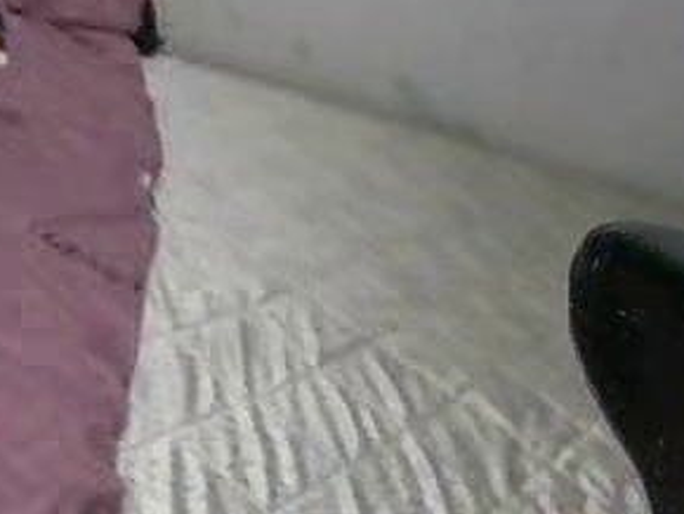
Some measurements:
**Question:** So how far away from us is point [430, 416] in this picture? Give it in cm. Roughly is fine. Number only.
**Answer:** 87

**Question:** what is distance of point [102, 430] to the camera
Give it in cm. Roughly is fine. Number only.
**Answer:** 65

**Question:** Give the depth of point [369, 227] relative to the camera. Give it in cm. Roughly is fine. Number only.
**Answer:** 117

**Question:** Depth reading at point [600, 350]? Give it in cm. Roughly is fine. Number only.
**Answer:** 10

